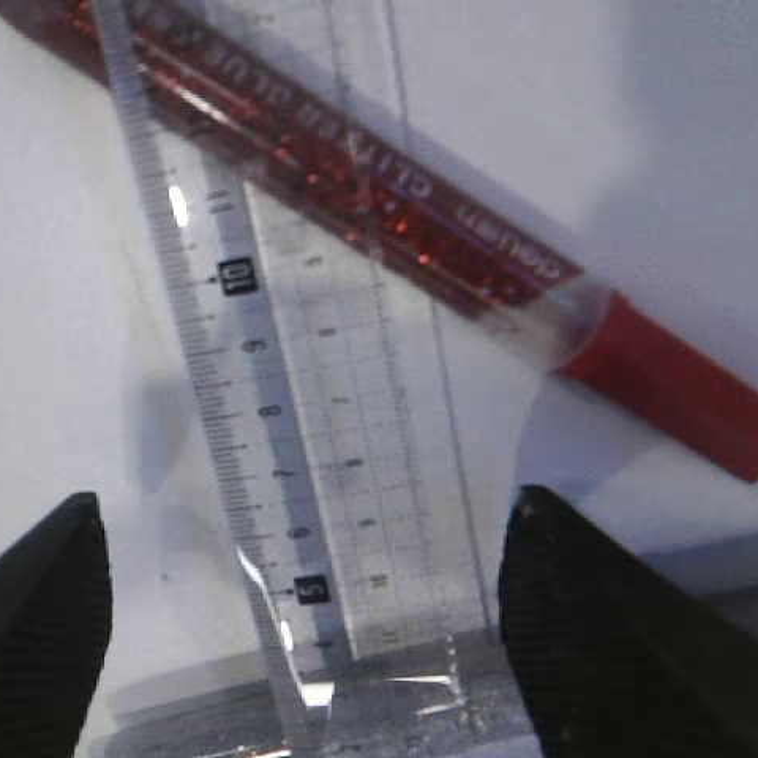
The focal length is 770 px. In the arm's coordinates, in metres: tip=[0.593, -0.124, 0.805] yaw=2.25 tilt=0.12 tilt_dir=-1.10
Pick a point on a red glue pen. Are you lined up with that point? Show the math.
Red glue pen: at (213, 90)
Where the gripper would land: (302, 512)
Error right in the image ≈ -0.012 m
Error up in the image ≈ 0.062 m
Image right, in the arm's axes = (cos(yaw), sin(yaw)) = (cos(2.25), sin(2.25)) = (-0.628, 0.778)
Image up, in the arm's axes = (-sin(yaw), cos(yaw)) = (-0.778, -0.628)
Move = error right × image right + error up × image up = -0.012 × (-0.628, 0.778) + 0.062 × (-0.778, -0.628) = (-0.041, -0.048) m
New position = tip + move = (0.593, -0.124) + (-0.041, -0.048) = (0.552, -0.172) m
Length of the move = √((-0.041)² + (-0.048)²) = 0.063 m
Lined up (within 0.02 m)? 0.063 ≥ 0.02, so no
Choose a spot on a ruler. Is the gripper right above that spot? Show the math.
Ruler: at (357, 545)
Where the gripper would land: (302, 512)
Error right in the image ≈ 0.008 m
Error up in the image ≈ -0.003 m
Image right, in the arm's axes = (cos(yaw), sin(yaw)) = (cos(2.25), sin(2.25)) = (-0.628, 0.778)
Image up, in the arm's axes = (-sin(yaw), cos(yaw)) = (-0.778, -0.628)
Move = error right × image right + error up × image up = 0.008 × (-0.628, 0.778) + (-0.003) × (-0.778, -0.628) = (-0.003, 0.008) m
New position = tip + move = (0.593, -0.124) + (-0.003, 0.008) = (0.590, -0.116) m
Length of the move = √((-0.003)² + 0.008²) = 0.009 m
Lined up (within 0.02 m)? 0.009 < 0.02, so yes
